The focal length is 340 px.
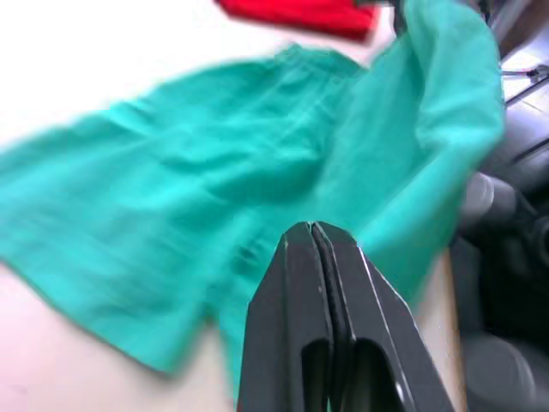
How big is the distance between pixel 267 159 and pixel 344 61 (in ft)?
0.624

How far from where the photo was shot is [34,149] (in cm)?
27.3

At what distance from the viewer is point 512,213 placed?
409 mm

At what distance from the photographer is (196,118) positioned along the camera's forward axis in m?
0.316

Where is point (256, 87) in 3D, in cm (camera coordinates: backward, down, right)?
(-35.6, -12.4, -1.9)

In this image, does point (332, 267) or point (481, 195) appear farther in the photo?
point (481, 195)

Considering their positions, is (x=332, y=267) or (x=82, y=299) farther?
(x=82, y=299)

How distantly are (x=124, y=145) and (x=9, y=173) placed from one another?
0.088 metres

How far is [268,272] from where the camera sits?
0.072 metres

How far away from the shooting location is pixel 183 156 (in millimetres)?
279

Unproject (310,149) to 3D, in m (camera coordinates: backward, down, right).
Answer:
(-0.282, -0.046, 0.030)

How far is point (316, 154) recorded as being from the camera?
27.9cm

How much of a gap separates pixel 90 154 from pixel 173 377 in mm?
190

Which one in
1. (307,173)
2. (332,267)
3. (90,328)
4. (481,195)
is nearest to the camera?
(332,267)

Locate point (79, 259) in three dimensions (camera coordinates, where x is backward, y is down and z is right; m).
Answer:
(-0.223, 0.036, -0.130)

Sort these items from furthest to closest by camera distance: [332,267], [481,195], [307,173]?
[481,195] → [307,173] → [332,267]

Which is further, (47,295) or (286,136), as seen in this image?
(286,136)

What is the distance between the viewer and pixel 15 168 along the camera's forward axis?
26.2 cm

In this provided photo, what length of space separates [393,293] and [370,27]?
1.520 ft

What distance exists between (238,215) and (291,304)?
0.651ft

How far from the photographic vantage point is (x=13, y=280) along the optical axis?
0.717ft

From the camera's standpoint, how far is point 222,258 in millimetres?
227
